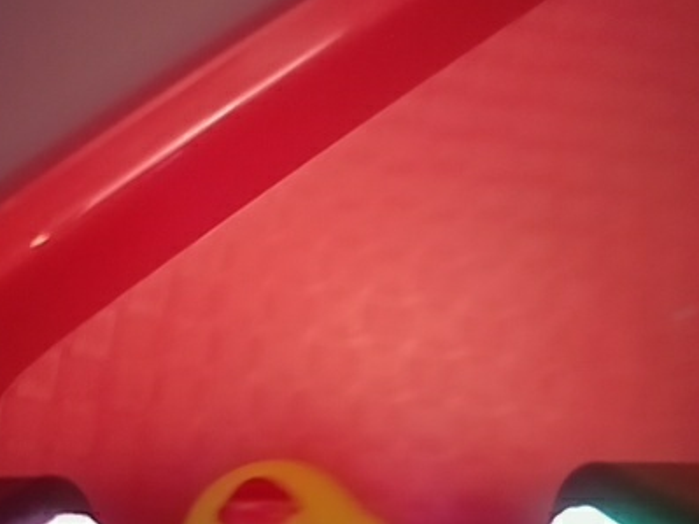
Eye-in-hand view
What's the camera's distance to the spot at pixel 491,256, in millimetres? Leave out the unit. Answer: 103
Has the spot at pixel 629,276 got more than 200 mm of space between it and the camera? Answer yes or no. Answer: No
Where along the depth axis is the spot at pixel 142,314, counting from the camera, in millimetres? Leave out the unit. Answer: 98
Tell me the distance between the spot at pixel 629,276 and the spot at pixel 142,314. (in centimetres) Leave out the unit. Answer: 8.6
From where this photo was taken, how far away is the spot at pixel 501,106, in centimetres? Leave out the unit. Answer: 11.1
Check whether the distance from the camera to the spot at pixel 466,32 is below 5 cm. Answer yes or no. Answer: No
